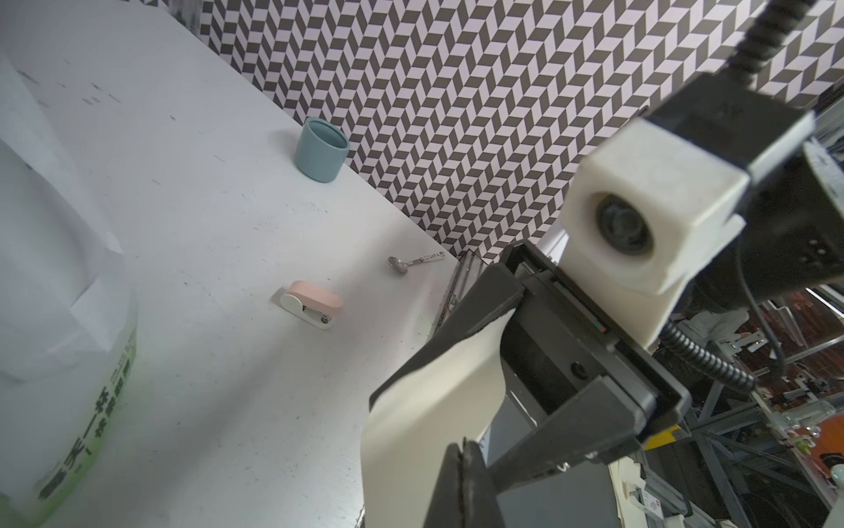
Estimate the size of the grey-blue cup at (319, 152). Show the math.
Actual size ≈ 10.2 cm
Endpoints: (310, 177), (331, 124)
Size in the image = √((331 - 310)² + (177 - 124)²) = 57 px
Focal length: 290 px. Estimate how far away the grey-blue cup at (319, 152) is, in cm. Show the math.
Distance = focal length · actual size / size in the image = 290 · 10.2 / 57 = 51.9 cm
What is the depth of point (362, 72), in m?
0.598
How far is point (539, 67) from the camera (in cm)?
53.4
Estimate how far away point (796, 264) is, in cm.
12.2
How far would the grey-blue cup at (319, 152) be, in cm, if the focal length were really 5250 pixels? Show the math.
Distance = focal length · actual size / size in the image = 5250 · 10.2 / 57 = 939.5 cm
